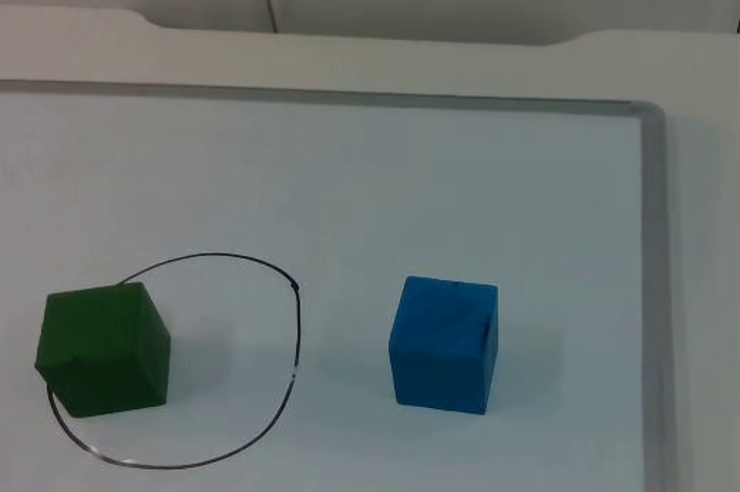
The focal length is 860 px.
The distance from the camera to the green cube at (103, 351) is 44cm.
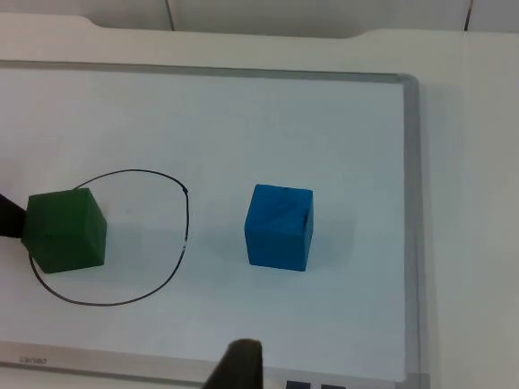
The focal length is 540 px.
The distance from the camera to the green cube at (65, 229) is 44cm.
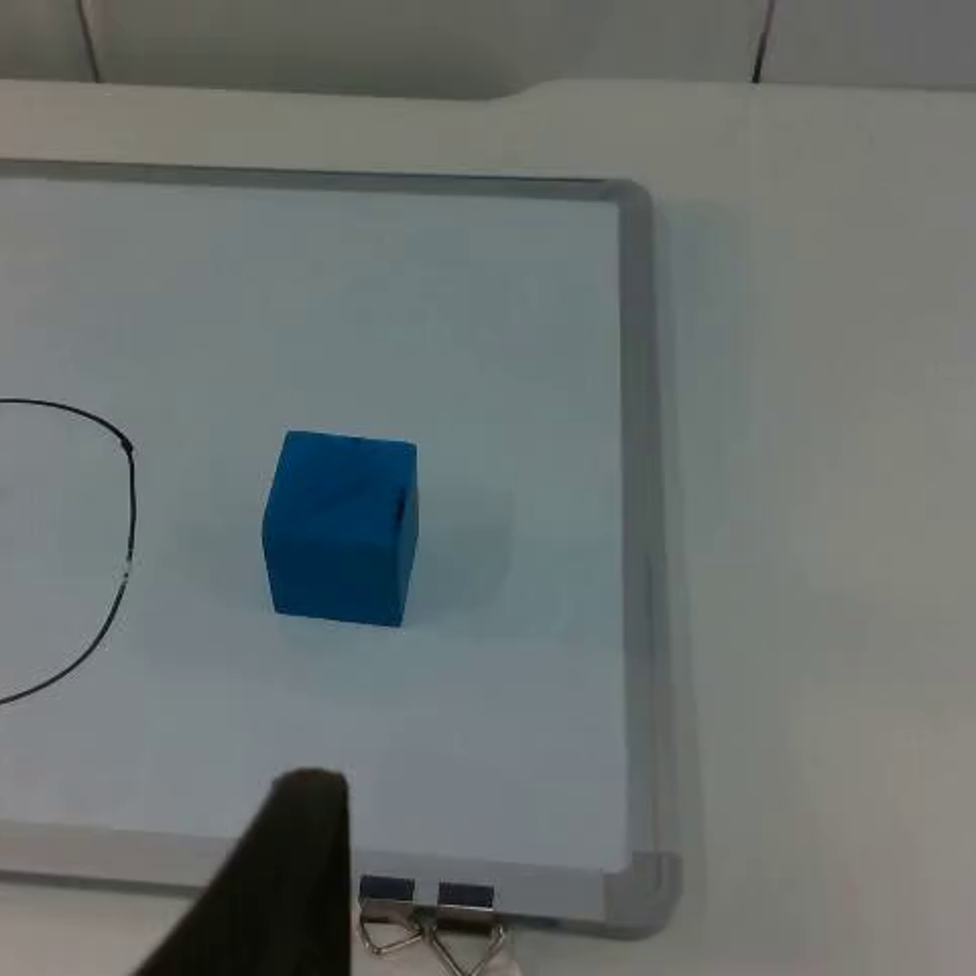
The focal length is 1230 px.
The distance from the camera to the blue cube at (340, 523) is 43cm.
